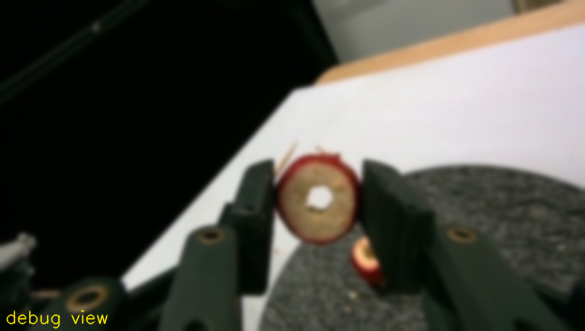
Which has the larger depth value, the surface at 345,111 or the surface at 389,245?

the surface at 345,111

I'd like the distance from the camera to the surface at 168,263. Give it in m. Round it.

0.40 m

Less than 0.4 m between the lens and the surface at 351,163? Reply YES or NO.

YES

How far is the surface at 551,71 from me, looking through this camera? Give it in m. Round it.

0.25 m

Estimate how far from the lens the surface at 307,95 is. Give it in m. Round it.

0.55 m

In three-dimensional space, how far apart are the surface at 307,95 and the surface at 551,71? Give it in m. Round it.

0.36 m

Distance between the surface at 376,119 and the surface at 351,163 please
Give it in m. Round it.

0.07 m

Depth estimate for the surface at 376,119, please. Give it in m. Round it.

0.35 m

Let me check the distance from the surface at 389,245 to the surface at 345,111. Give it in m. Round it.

0.36 m

